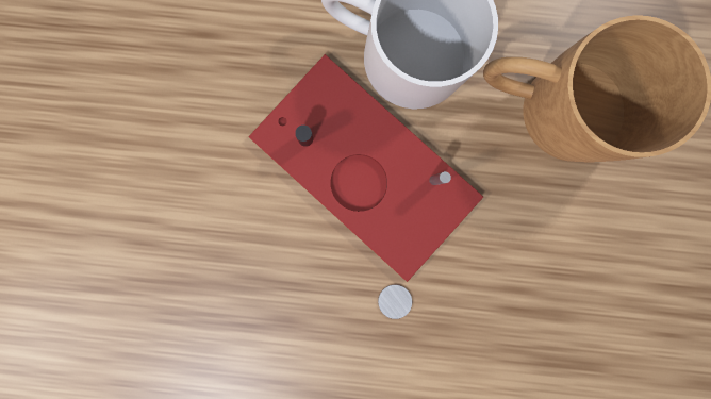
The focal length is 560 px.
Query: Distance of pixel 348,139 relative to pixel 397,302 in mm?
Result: 121
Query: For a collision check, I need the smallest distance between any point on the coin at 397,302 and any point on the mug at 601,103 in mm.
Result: 140
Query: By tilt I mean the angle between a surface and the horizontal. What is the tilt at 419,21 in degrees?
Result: 0
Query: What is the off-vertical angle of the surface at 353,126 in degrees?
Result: 90
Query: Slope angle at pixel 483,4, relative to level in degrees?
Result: 89
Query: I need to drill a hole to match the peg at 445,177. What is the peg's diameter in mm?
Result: 7
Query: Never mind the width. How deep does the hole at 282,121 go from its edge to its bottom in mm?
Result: 3
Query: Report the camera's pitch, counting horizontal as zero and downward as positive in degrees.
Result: 88
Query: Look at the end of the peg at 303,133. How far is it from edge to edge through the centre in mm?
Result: 11
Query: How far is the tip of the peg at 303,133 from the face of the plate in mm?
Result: 33
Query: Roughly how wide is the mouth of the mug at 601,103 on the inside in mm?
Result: 77
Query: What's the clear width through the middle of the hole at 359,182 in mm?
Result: 41
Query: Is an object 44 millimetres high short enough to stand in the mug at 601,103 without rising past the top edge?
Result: yep
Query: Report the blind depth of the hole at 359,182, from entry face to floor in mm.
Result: 7
